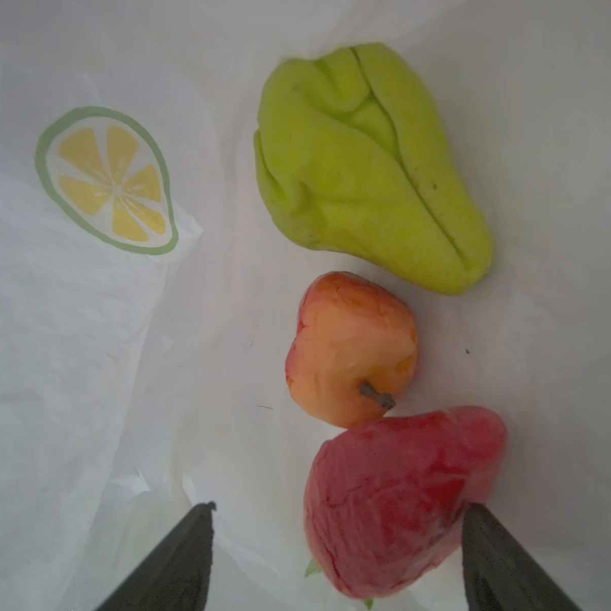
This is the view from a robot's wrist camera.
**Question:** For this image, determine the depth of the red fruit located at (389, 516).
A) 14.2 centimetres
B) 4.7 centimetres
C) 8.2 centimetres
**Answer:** C

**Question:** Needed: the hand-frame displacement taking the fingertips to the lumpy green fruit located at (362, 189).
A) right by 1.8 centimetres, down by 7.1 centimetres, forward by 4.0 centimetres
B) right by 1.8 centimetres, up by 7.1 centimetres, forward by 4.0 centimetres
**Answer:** B

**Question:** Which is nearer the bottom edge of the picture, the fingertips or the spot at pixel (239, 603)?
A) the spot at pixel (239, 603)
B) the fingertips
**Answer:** A

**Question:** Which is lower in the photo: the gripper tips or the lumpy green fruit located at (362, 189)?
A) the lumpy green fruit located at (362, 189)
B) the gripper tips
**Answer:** B

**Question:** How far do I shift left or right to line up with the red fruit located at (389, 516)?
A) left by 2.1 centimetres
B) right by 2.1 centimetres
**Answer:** B

